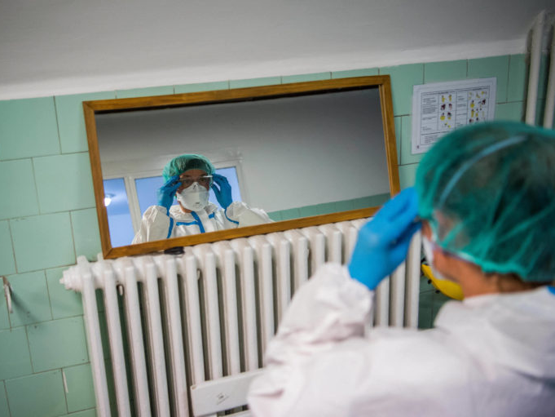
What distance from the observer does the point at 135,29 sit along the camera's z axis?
1.18 m

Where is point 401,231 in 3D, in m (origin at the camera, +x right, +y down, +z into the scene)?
(0.23, 0.04, 0.75)

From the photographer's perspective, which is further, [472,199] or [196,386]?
[196,386]

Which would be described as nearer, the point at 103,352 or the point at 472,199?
the point at 472,199

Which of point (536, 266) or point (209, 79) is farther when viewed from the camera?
point (209, 79)

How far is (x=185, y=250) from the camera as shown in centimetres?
129

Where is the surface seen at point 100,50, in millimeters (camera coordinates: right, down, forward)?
(-515, -461, 1194)

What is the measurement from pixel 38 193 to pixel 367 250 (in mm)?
1051

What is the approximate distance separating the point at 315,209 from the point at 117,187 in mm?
659

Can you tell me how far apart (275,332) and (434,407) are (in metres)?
0.86

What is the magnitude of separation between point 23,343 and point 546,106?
213cm

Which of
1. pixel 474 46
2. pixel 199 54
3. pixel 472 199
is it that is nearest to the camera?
pixel 472 199

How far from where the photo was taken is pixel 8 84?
1.20 m

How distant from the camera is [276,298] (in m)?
1.43

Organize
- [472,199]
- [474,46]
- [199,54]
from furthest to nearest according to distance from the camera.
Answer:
[474,46] → [199,54] → [472,199]

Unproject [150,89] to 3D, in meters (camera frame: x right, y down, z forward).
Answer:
(-0.40, -0.37, 1.29)

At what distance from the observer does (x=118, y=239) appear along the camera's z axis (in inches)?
49.8

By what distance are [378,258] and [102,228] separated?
0.87 m

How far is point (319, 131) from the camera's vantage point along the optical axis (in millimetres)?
1448

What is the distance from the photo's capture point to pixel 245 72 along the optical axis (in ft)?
4.46

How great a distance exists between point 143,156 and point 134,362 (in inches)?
25.5

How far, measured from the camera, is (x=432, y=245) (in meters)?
0.76

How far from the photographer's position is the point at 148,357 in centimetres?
139
